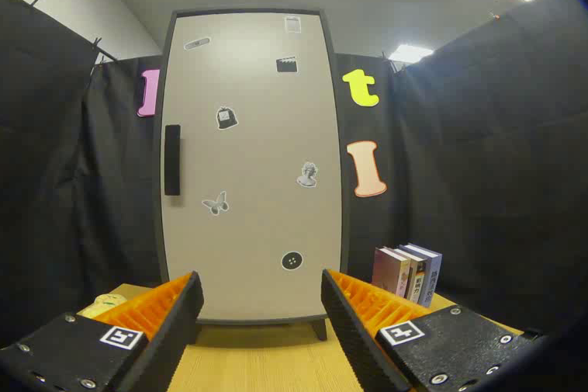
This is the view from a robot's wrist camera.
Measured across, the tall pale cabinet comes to 32.1 cm.
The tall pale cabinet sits 44.4 cm from the camera.
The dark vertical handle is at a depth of 42.0 cm.
